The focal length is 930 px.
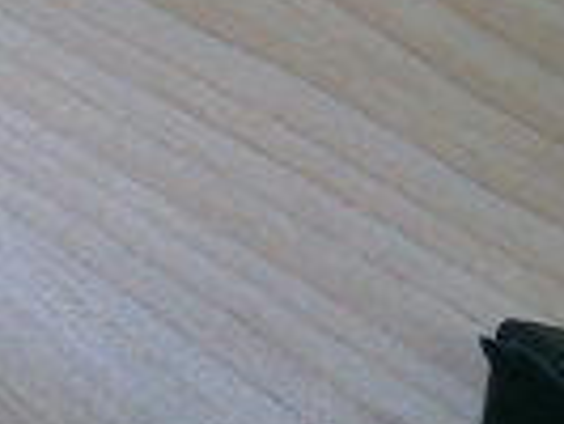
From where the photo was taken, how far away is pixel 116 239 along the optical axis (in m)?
0.120

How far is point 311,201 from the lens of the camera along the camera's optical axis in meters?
0.130

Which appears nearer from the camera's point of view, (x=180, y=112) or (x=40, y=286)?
(x=40, y=286)

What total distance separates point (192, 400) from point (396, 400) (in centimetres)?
2.4

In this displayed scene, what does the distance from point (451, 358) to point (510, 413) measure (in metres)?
0.031

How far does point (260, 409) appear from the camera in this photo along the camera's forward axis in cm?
11.1

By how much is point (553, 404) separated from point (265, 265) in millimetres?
46

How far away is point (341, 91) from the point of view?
0.142 m

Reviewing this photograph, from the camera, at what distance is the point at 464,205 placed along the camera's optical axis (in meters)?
0.135

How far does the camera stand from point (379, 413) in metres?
0.114

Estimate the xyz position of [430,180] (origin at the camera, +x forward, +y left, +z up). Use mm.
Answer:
(136, -19, 4)

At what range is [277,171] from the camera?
131mm

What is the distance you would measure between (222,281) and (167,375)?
0.015 metres

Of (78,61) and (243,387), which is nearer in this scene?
(243,387)

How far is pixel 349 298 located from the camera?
122mm

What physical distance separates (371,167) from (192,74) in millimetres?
29

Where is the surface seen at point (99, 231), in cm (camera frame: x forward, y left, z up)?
(12.0, 2.4, -0.2)

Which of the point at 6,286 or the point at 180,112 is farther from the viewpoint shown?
the point at 180,112

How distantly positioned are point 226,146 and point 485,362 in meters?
0.044

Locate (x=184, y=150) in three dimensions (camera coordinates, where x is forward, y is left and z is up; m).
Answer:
(0.130, 0.014, 0.009)

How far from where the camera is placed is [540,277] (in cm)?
13.0
